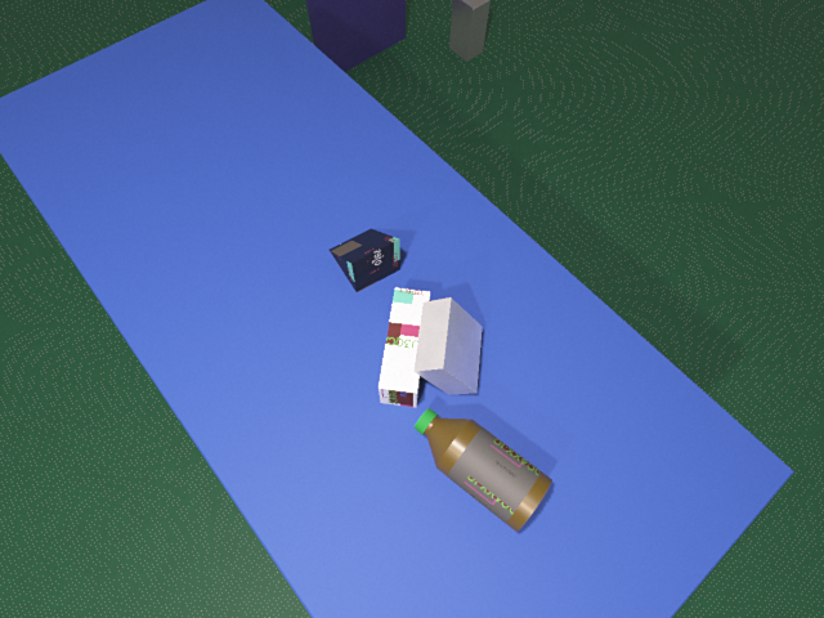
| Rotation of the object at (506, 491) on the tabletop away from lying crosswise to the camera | 38 degrees |
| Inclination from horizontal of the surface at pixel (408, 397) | 89 degrees |
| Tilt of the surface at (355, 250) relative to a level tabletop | 43 degrees |
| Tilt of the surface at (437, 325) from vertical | 57 degrees |
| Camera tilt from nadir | 27 degrees |
